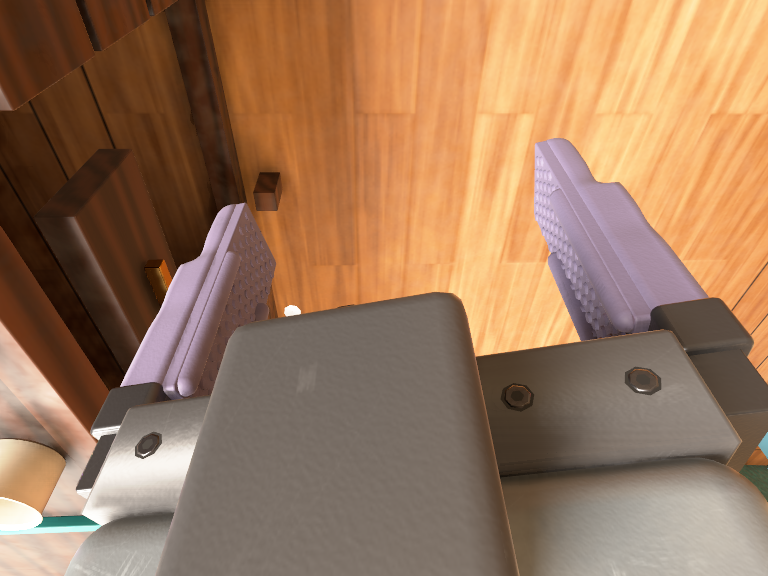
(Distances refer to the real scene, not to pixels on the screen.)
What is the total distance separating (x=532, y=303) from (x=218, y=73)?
1.095 m

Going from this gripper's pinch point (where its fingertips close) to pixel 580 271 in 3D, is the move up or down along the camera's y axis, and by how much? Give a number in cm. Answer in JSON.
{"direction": "down", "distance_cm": 2.3}

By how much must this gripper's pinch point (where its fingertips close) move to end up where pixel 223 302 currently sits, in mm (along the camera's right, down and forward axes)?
(-46, 31, -35)

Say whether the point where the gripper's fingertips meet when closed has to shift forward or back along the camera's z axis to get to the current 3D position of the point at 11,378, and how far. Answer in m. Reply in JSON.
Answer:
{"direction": "forward", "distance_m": 0.232}

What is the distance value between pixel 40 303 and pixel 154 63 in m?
0.756

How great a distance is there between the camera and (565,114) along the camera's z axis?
1052mm

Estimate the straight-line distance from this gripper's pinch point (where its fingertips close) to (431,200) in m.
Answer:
1.060

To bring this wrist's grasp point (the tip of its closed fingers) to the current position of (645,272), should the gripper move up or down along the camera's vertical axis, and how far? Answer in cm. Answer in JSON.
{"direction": "down", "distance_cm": 2.4}

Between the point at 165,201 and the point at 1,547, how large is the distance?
78.4 cm

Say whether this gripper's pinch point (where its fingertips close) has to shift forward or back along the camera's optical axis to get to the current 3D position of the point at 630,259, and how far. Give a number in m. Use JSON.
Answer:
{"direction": "back", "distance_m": 0.061}

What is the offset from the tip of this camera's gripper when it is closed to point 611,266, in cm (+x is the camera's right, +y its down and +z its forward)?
(4.5, 2.3, -6.0)

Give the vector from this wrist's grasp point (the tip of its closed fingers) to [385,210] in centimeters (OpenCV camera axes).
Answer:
(0.1, -17.9, 104.7)

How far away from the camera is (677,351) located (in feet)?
0.221

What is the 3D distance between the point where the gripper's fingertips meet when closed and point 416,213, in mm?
1075

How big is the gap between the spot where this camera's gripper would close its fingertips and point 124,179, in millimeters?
408

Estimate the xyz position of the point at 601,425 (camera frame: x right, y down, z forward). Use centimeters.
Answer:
(3.0, 1.9, 6.2)

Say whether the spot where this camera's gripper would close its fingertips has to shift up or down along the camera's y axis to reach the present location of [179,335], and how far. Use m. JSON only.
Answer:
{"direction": "down", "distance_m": 0.039}

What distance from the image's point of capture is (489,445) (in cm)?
4.2

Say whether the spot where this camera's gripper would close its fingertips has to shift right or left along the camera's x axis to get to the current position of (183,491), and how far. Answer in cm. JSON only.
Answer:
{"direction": "left", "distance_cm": 2.3}

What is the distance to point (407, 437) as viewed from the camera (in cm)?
4.3
